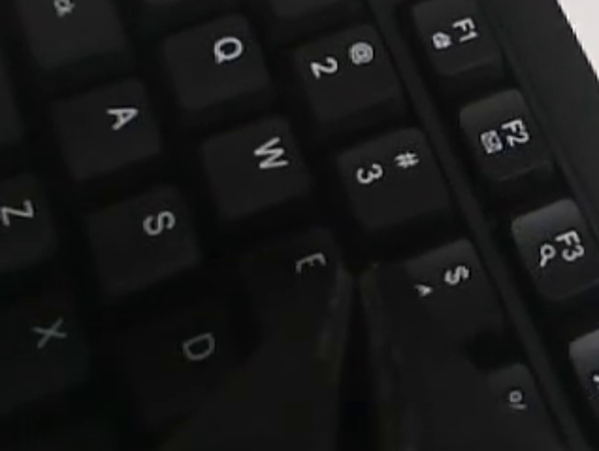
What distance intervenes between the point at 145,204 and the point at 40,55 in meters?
0.030

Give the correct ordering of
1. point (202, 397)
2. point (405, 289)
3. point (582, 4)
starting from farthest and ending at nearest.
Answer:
1. point (582, 4)
2. point (202, 397)
3. point (405, 289)

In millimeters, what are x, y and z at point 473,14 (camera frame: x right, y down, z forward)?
(29, -34, 149)

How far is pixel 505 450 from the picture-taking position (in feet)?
0.246

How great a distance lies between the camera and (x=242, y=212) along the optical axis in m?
0.142

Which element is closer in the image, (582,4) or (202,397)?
(202,397)

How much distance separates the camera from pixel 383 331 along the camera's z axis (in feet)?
0.322

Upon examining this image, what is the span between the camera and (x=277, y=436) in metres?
0.077

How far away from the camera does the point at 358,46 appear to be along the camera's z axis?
0.485 ft

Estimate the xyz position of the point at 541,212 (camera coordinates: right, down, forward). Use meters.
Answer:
(0.037, -0.002, 0.140)

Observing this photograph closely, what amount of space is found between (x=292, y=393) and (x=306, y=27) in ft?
0.262

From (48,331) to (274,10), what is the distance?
0.060 metres

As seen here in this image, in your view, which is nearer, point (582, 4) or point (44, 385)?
point (44, 385)

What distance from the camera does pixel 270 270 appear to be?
140 mm

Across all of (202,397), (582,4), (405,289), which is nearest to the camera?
(405,289)

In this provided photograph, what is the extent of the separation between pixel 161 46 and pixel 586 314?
0.255 ft

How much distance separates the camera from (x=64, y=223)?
14.3cm

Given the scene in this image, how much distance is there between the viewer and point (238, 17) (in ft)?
0.489

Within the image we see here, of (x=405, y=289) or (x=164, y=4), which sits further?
(x=164, y=4)

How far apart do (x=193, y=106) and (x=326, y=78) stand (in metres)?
0.022

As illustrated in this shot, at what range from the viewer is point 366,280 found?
0.366ft

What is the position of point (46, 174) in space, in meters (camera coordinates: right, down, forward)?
(-0.039, -0.008, 0.145)
